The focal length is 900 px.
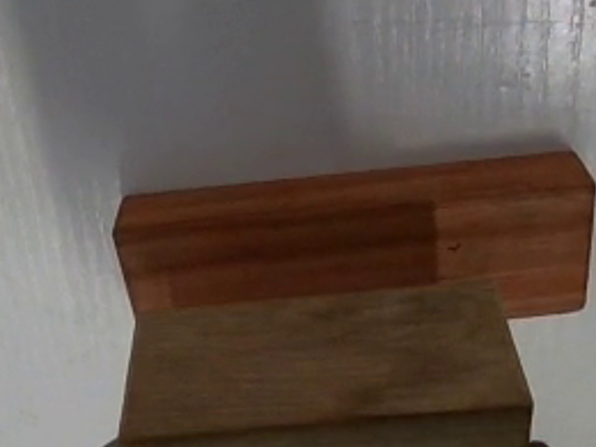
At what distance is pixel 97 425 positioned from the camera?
206 mm

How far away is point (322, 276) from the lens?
170 mm

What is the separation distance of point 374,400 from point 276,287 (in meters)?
0.05

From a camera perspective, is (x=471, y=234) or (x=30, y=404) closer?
(x=471, y=234)

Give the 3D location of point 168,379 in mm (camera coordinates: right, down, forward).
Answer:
(-19, 23, 133)

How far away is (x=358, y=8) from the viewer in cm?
16.2

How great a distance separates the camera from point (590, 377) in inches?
8.01

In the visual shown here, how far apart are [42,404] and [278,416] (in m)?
0.10

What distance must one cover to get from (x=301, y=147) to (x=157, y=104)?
0.090 ft

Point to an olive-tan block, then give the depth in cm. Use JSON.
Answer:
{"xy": [328, 422], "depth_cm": 12.2}

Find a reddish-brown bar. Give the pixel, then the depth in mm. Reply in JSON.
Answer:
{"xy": [356, 232], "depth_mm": 167}

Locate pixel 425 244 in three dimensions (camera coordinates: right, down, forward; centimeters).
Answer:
(2.4, 0.4, 16.8)

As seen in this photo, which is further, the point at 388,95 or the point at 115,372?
the point at 115,372

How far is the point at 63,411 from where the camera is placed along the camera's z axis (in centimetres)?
20.4

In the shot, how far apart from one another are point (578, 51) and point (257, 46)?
0.06 m

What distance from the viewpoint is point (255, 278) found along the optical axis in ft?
0.56

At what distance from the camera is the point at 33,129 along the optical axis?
0.17m

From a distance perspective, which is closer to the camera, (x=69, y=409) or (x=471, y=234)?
(x=471, y=234)

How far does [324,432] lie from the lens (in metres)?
0.12
